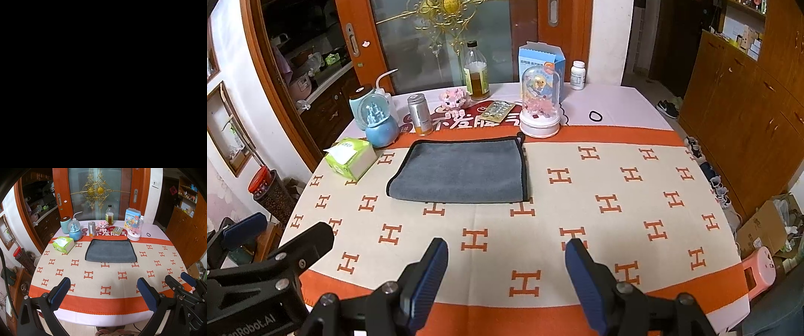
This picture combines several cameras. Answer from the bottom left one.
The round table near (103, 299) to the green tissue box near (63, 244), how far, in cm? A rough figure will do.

about 39 cm

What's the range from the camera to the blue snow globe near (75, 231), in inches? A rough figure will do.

about 21 in

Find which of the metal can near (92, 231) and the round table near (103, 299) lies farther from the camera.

the metal can

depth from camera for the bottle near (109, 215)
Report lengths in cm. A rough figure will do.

about 63 cm

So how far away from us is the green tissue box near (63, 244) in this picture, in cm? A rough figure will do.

about 45 cm

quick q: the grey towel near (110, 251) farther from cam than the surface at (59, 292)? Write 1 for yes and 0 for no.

1

